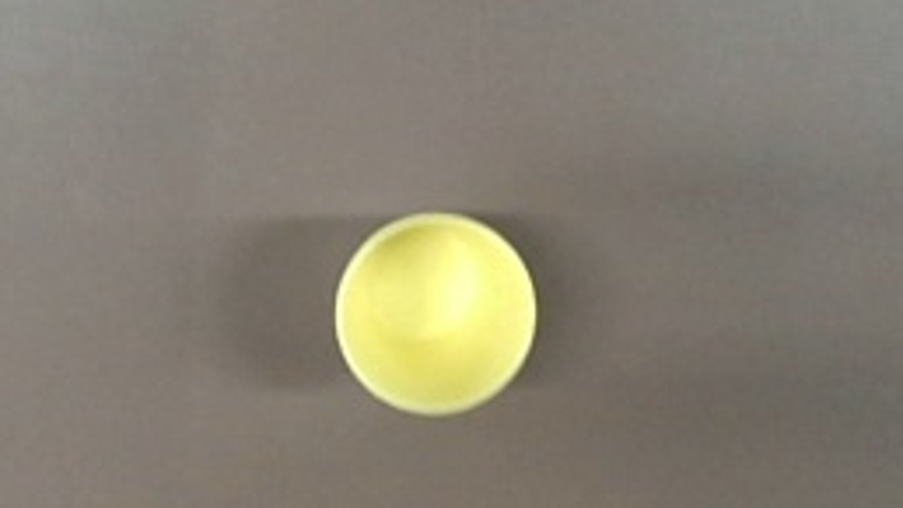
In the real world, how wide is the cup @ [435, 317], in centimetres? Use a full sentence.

The cup @ [435, 317] is roughly 8.6 cm across.

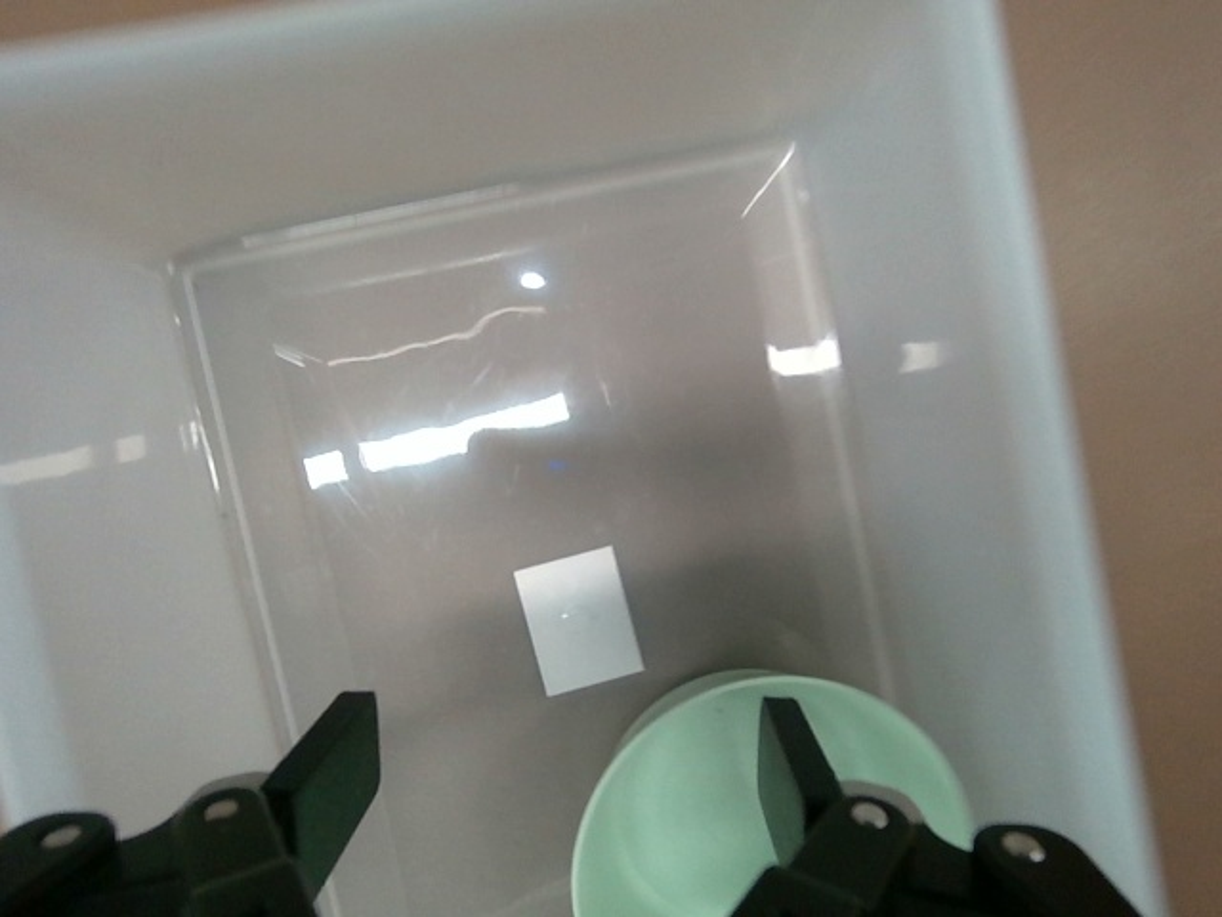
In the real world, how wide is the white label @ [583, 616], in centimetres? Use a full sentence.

The white label @ [583, 616] is roughly 3.6 cm across.

